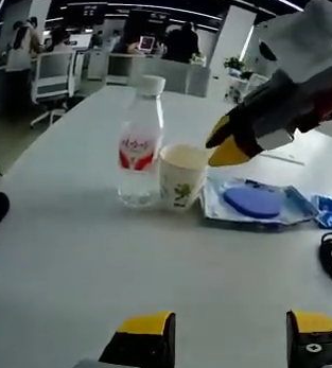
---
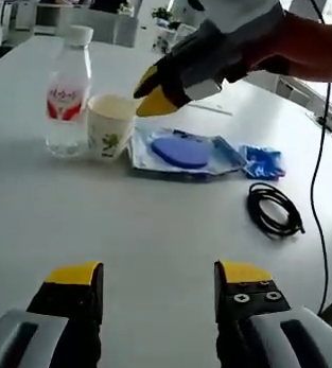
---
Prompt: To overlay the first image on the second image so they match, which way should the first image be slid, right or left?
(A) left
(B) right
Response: (A)

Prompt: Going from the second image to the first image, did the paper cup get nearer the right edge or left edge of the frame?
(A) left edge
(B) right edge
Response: (B)

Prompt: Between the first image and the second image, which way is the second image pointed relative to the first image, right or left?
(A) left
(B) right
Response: (B)

